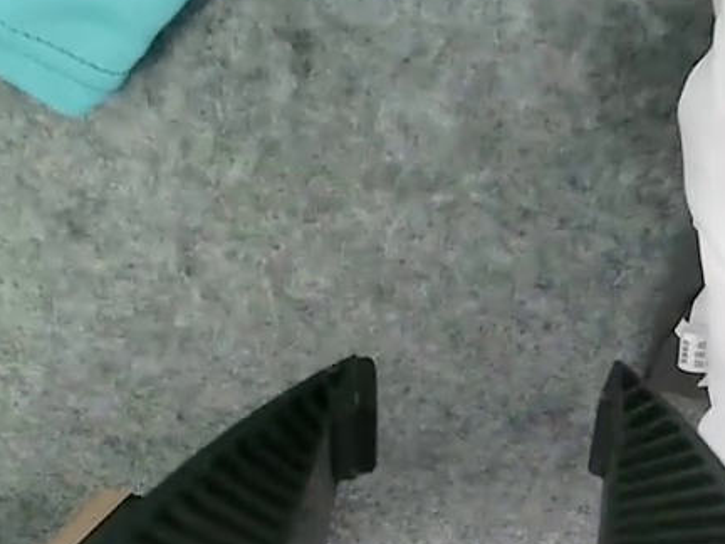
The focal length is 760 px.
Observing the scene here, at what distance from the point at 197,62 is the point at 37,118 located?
46 mm

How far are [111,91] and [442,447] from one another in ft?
0.463

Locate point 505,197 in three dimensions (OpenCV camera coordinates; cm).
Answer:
(3.9, -2.0, 20.4)

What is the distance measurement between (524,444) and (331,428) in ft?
0.444

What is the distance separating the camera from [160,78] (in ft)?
0.647

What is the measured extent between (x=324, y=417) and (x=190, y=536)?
0.031 metres

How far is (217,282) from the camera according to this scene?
22.1cm

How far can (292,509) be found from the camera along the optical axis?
0.325 ft

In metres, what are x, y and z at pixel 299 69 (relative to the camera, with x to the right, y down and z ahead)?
(-0.016, -0.051, 0.193)

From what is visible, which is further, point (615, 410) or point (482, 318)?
point (482, 318)

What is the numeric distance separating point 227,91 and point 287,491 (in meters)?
0.124

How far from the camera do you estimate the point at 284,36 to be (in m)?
0.190

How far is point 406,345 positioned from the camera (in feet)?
0.738

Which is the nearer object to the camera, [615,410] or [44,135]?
[615,410]

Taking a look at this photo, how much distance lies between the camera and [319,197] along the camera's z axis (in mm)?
207

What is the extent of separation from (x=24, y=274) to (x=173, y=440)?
6.8cm

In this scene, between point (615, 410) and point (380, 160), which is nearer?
point (615, 410)

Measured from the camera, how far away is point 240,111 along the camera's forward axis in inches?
7.84

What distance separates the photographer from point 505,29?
185 millimetres

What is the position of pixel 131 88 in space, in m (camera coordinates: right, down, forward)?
(-0.059, -0.047, 0.199)

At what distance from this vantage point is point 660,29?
0.599 ft
